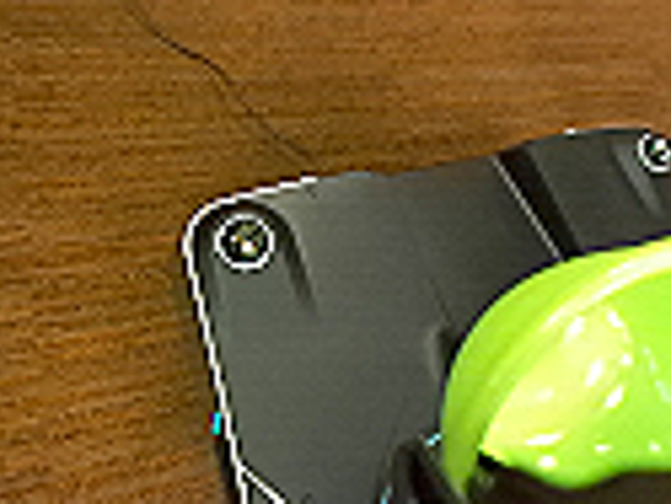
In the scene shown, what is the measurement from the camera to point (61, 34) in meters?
0.81

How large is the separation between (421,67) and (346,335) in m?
0.52

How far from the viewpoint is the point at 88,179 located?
665mm

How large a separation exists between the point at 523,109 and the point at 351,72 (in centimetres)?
28.4

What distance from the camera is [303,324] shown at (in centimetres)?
46.6

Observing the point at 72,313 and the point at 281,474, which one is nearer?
the point at 281,474

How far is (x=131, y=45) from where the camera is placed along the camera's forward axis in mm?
809

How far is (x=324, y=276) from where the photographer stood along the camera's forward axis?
0.49 m

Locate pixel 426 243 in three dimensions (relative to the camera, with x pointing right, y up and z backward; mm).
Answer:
(109, 10, -577)

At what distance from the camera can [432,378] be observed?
1.522 feet

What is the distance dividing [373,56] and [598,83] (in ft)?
1.32

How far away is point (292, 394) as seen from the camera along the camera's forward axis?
44.1cm

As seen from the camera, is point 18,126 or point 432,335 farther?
point 18,126

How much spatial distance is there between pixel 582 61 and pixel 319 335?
2.409ft

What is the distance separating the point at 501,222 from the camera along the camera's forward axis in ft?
1.99

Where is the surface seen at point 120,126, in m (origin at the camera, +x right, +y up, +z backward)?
(-0.308, 0.181, -0.712)

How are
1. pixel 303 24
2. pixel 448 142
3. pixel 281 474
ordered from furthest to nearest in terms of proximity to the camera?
pixel 303 24 → pixel 448 142 → pixel 281 474

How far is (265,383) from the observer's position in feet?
1.45

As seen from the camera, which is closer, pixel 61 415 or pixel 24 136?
pixel 61 415

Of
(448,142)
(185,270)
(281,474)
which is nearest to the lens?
(281,474)

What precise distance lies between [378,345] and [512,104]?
0.47 meters

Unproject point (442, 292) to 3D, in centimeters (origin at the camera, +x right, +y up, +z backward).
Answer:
(12.1, -4.5, -54.4)

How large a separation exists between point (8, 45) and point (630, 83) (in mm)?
1068
